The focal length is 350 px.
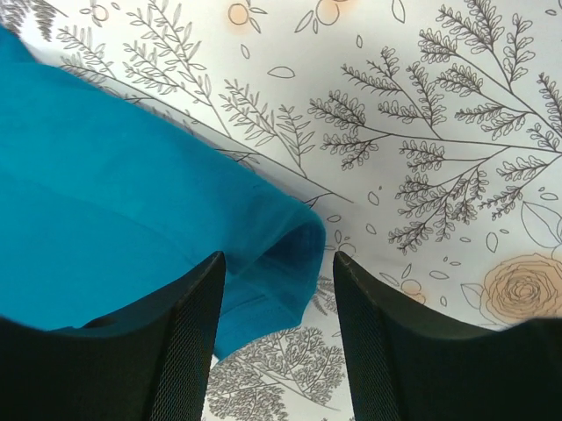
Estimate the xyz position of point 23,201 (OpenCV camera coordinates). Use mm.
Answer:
(-140, -7, 186)

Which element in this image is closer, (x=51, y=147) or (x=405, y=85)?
(x=405, y=85)

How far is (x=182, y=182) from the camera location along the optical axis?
0.525 feet

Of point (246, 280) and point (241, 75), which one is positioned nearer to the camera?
point (241, 75)

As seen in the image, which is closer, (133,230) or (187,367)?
(187,367)

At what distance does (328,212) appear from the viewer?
16.5 centimetres

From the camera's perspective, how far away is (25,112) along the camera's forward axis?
0.529 feet

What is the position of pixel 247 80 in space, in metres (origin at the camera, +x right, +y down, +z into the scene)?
(-0.015, -0.059, 0.151)

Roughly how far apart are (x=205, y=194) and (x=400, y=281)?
10.4cm

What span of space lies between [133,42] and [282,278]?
13.0cm

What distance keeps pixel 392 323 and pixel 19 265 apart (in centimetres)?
22.3

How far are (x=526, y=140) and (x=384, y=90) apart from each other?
6.0 centimetres

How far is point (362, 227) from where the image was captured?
0.539 ft

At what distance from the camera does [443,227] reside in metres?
0.157

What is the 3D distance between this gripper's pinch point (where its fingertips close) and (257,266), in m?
0.023

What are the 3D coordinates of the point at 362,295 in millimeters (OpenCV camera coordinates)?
(22, 22, 95)

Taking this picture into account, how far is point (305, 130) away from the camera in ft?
0.505

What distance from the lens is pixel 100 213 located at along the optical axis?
0.182m

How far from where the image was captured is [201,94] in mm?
157

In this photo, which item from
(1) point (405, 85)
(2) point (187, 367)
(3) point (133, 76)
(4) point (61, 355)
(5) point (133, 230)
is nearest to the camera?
(4) point (61, 355)

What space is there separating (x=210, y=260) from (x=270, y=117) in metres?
0.069

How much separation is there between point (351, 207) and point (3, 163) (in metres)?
0.176

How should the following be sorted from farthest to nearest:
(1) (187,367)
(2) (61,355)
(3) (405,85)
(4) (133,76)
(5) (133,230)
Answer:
(5) (133,230), (4) (133,76), (3) (405,85), (1) (187,367), (2) (61,355)

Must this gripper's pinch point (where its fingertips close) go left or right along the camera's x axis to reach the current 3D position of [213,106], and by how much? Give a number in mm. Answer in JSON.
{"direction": "left", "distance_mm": 30}

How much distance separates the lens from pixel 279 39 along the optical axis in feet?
0.467

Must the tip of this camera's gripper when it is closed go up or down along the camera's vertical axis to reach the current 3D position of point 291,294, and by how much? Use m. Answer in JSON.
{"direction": "down", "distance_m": 0.021}

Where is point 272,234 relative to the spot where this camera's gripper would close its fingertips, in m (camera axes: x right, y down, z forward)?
(-0.002, -0.010, 0.003)
